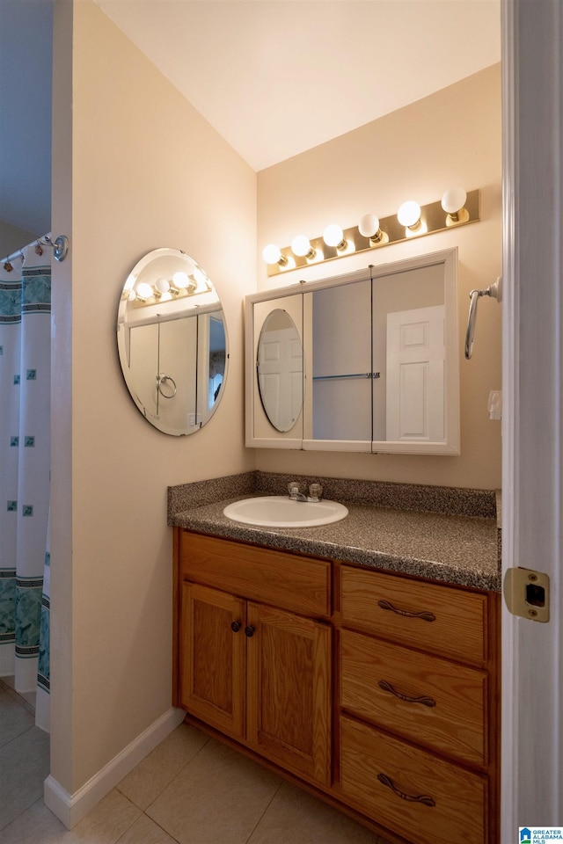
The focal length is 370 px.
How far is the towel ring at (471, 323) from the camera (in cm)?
116.3
